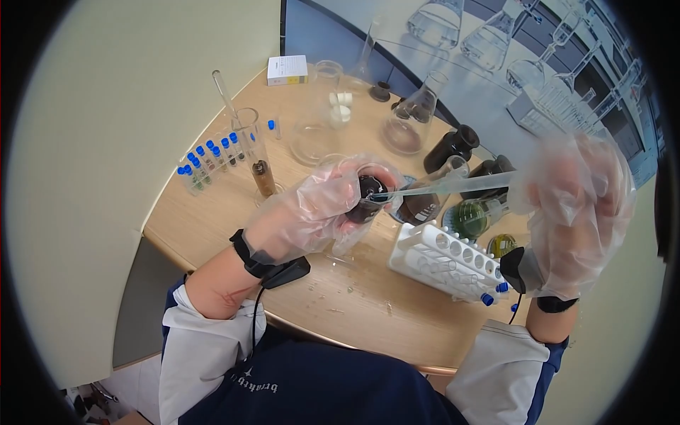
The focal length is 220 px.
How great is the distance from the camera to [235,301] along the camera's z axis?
25.1cm

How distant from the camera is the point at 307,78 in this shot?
1.460 ft

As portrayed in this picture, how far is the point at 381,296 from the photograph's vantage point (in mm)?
335

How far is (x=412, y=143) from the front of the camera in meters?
0.431

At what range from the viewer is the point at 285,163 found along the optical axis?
38.2 centimetres

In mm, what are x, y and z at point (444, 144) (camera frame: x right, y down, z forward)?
(199, -122, 367)

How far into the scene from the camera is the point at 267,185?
0.292 metres

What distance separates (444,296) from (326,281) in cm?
22.2

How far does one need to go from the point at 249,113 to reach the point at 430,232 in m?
0.417

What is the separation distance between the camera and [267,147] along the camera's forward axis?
38.8 cm

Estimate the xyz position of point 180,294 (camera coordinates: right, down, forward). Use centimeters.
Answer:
(-23.0, 12.4, 23.5)

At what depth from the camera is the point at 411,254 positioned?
0.944 feet

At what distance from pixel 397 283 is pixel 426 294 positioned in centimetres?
6.2

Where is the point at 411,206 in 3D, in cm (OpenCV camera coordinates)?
(12.2, -0.3, 36.2)

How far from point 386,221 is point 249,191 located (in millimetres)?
245

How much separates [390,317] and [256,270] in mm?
229

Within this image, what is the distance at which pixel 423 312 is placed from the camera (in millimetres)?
336
